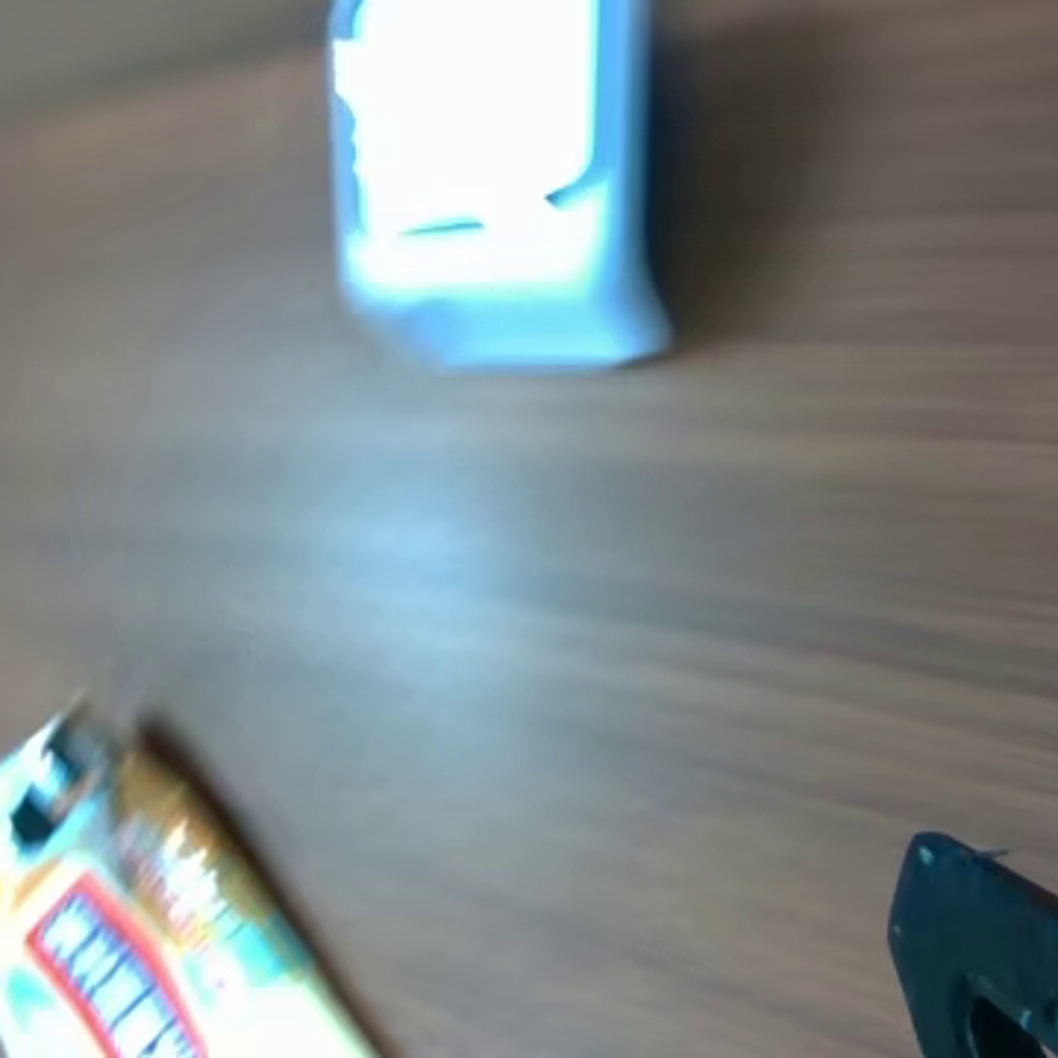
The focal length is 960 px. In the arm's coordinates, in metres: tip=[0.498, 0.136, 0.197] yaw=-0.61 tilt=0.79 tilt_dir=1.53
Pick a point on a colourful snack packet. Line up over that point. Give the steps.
Colourful snack packet: pixel (145, 959)
Going straight down, the gripper lands at: (785, 785)
Offset right in the picture ≈ -0.225 m
Offset up in the picture ≈ -0.069 m
Picture right, in the arm's axes = (cos(yaw), sin(yaw)) = (cos(-0.61), sin(-0.61)) = (0.820, -0.573)
Picture up, in the arm's axes = (-sin(yaw), cos(yaw)) = (0.573, 0.820)
Move = offset right × picture right + offset up × picture up = -0.225 × (0.820, -0.573) + (-0.069) × (0.573, 0.820) = (-0.224, 0.072) m
Target = tip + move = (0.498, 0.136) + (-0.224, 0.072) = (0.274, 0.208) m
Length of the move = √((-0.224)² + 0.072²) = 0.235 m
Already lined up (within 0.02 m)? 0.235 ≥ 0.02, so no
